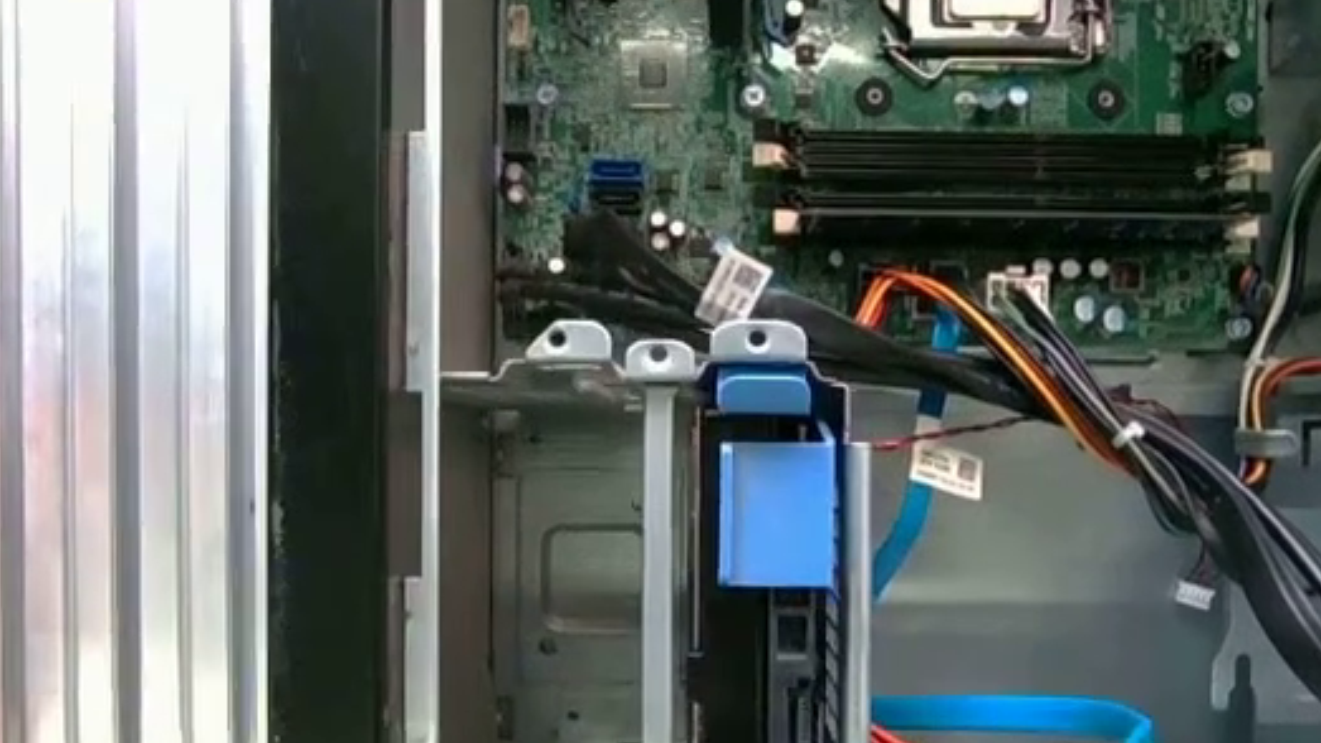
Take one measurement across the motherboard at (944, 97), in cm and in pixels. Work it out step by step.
Actual span ≈ 24.2 cm
Edges: (503, 97), (1259, 97)
Span in the image = 1259 − 503 = 756 px
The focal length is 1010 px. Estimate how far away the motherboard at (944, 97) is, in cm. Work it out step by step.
Distance = focal length × actual span / span in the image = 1010 × 24.2 / 756 = 32.3 cm
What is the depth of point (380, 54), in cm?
16.4
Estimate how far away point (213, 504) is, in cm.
34.0
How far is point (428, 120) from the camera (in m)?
0.171
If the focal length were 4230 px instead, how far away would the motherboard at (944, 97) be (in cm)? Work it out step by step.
Distance = focal length × actual span / span in the image = 4230 × 24.2 / 756 = 135.4 cm
